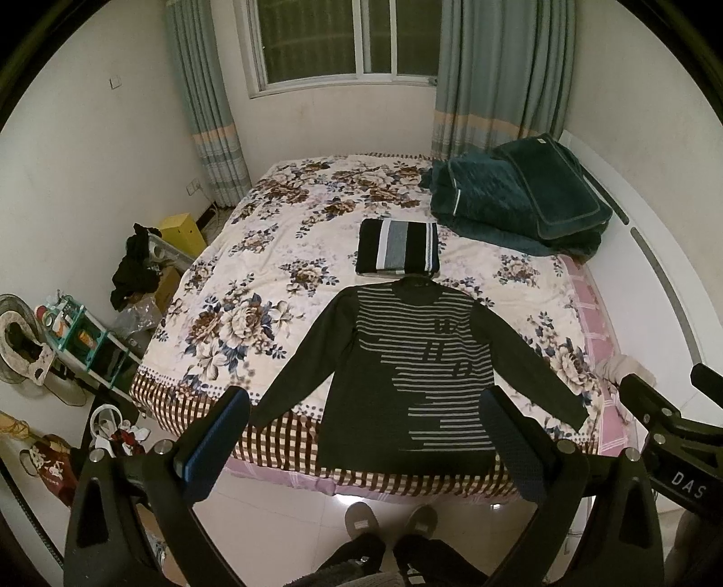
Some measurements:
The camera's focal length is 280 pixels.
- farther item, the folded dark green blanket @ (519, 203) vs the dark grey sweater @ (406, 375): The folded dark green blanket.
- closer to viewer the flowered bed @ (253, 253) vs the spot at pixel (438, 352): The spot at pixel (438, 352).
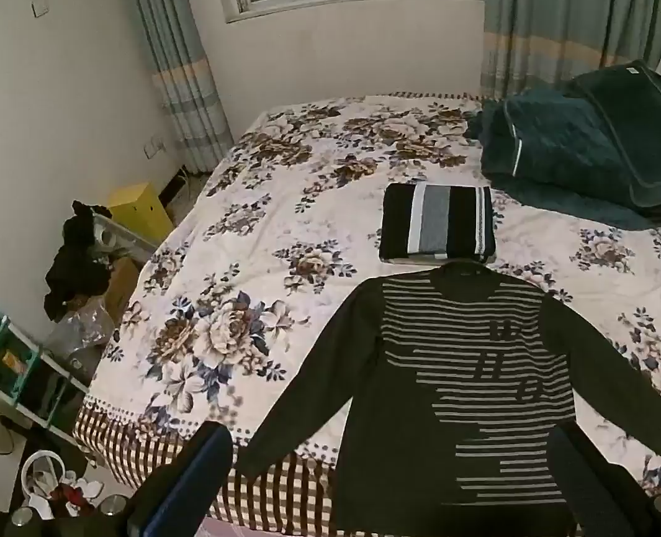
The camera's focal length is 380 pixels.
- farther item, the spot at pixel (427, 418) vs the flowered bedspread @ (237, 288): The flowered bedspread @ (237, 288).
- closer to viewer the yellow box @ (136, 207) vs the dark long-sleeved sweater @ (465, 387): The dark long-sleeved sweater.
